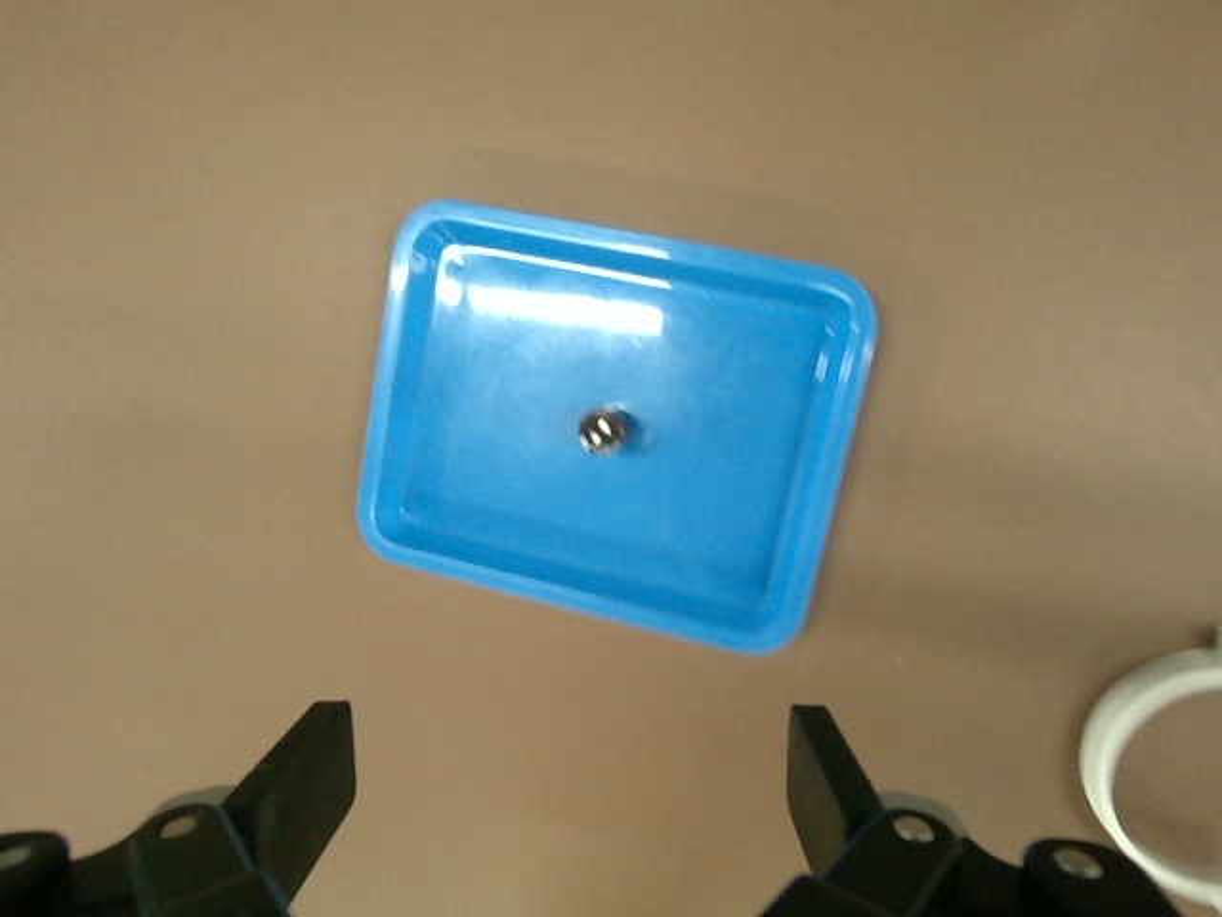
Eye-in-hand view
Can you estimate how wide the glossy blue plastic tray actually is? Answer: around 33.6 centimetres
